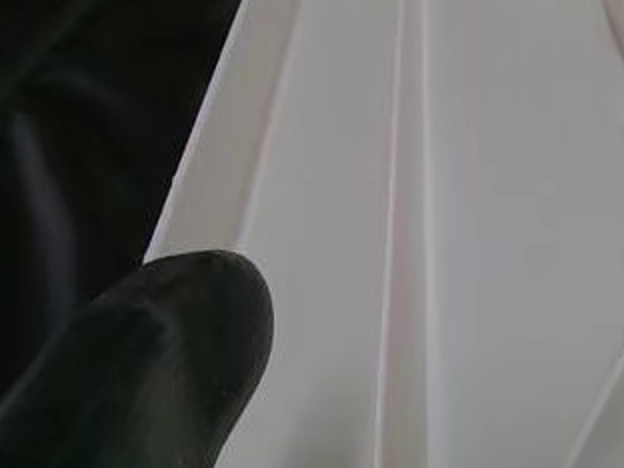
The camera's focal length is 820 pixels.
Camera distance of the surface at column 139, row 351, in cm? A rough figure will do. That's 7cm.
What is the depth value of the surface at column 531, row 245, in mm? Around 168mm.
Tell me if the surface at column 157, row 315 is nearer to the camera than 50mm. no
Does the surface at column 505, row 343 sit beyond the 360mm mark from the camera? no
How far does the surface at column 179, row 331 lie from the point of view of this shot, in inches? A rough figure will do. The surface at column 179, row 331 sits about 3in away.
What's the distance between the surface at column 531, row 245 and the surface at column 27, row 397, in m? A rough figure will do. Close to 0.12m.
